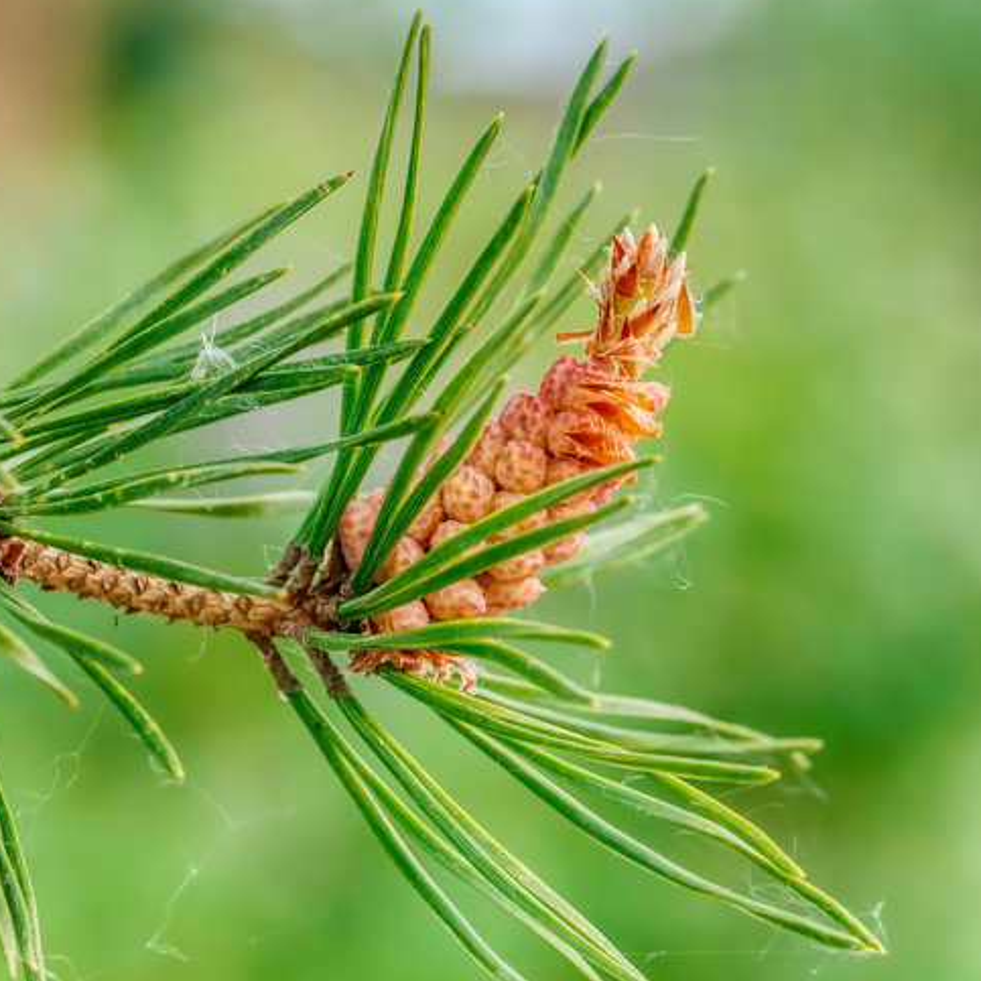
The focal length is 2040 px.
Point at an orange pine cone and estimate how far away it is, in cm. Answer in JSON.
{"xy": [543, 449], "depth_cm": 16.2}
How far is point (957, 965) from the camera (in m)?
0.240
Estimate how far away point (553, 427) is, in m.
0.161
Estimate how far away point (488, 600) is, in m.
0.163
